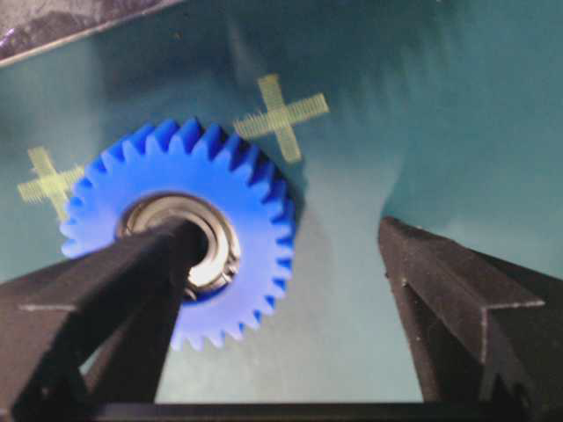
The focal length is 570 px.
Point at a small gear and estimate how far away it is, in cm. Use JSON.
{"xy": [256, 206], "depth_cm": 14.9}
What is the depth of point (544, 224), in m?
0.162
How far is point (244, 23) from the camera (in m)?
0.145
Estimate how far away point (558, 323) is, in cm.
8.6
